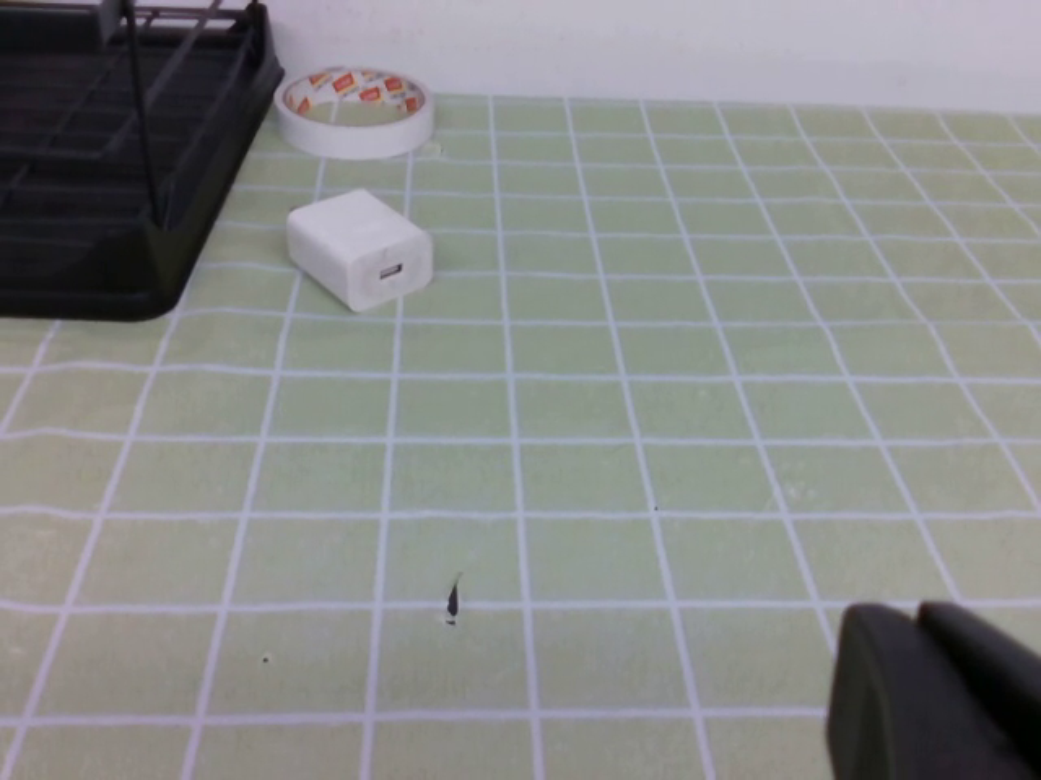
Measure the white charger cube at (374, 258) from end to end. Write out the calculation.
True size: about 6.2 cm
Edges: (307, 205), (412, 289)
Size in pixels = sqrt((412 - 307)^2 + (289 - 205)^2) = 134 px
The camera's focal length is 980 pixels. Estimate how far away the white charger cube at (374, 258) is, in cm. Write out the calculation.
Depth = focal length * true size / size in pixels = 980 * 6.2 / 134 = 45.3 cm
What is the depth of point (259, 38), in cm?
59.8
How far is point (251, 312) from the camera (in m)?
0.44
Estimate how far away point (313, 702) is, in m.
0.30
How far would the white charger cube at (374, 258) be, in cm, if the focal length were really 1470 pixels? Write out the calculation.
Depth = focal length * true size / size in pixels = 1470 * 6.2 / 134 = 68.0 cm
